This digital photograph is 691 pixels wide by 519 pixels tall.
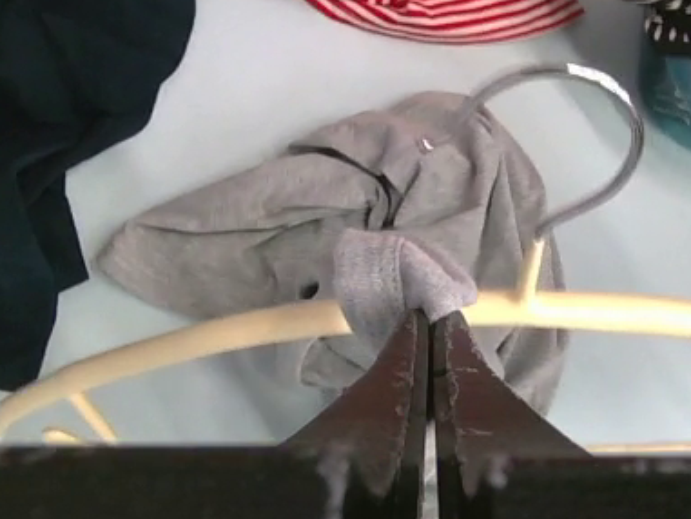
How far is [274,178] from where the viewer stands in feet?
1.332

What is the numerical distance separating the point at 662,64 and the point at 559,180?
0.121 meters

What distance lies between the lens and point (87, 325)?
0.404 meters

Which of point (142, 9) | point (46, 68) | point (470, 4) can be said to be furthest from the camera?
point (470, 4)

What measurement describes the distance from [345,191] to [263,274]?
2.67 inches

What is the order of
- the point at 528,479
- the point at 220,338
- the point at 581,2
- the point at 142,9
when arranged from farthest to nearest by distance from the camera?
the point at 581,2 > the point at 142,9 > the point at 220,338 > the point at 528,479

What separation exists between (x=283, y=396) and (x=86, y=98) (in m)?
0.201

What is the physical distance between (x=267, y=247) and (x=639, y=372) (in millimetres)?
260

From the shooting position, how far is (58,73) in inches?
15.76

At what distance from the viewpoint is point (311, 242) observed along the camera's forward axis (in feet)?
1.358

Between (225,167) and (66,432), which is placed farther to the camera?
(225,167)

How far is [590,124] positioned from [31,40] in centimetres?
36.6

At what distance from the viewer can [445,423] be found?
88 millimetres

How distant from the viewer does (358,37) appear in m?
0.489

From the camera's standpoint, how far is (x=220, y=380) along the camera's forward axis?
40.9 centimetres

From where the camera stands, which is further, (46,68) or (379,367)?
(46,68)

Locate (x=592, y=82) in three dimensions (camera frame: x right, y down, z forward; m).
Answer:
(0.187, -0.134, 0.514)

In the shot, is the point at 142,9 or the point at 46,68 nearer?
the point at 46,68

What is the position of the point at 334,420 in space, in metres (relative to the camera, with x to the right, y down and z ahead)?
(-0.001, 0.020, 0.089)

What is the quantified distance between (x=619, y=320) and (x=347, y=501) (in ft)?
0.609

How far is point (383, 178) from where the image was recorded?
40.4cm

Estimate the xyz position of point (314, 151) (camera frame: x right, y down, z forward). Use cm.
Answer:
(-1.7, -6.5, 42.7)

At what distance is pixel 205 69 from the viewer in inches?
18.09
